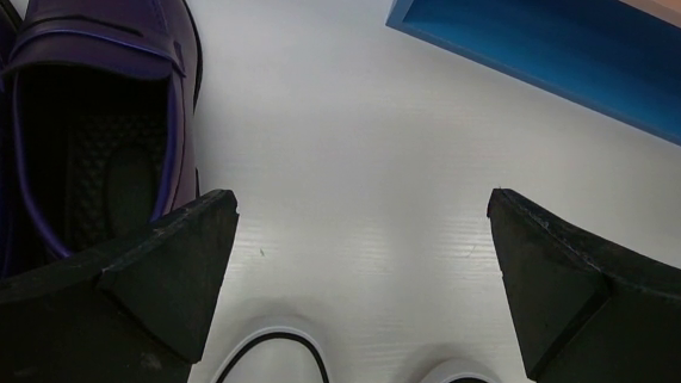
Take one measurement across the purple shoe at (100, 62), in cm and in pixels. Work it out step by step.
True size ≈ 12.0 cm
Edge pixels: (7, 71), (199, 53)
Apparent size = √((199 - 7)² + (71 - 53)²) = 193 px
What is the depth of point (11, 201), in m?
0.233
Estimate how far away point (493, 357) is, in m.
0.351
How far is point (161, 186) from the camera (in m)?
0.245
